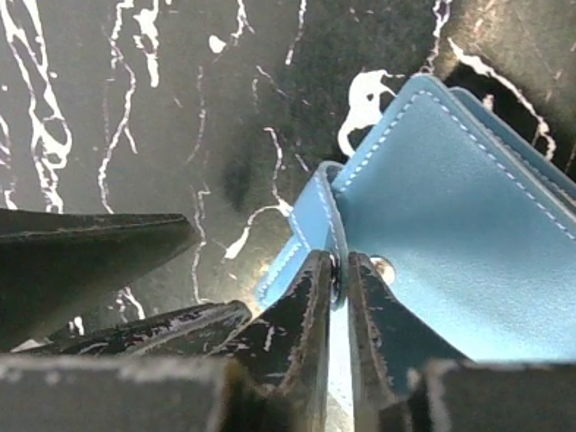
**Distance of the spot at pixel 60,81 from the lens?
(A) 24 cm
(B) 7 cm
(C) 13 cm**
A

**From the camera, how far is the spot at pixel 477,240?
(A) 2 cm
(B) 14 cm
(C) 7 cm
(D) 4 cm**
B

**Can you see whether the spot at pixel 194,49 or the spot at pixel 466,268 is farther from the camera?
(A) the spot at pixel 466,268
(B) the spot at pixel 194,49**
B

**Give the depth of the spot at pixel 104,243 relative to the camera.
(A) 26 cm
(B) 18 cm**
B

**At what distance from the camera does the spot at pixel 145,163 appear?
(A) 23 cm
(B) 13 cm
(C) 41 cm
(D) 7 cm**
A

**From where this photo was taken, how far away is the spot at pixel 201,188?
(A) 45 cm
(B) 22 cm**
B

**What's the distance between the spot at pixel 201,188 and the spot at pixel 104,243?
(A) 4 cm
(B) 6 cm**
A

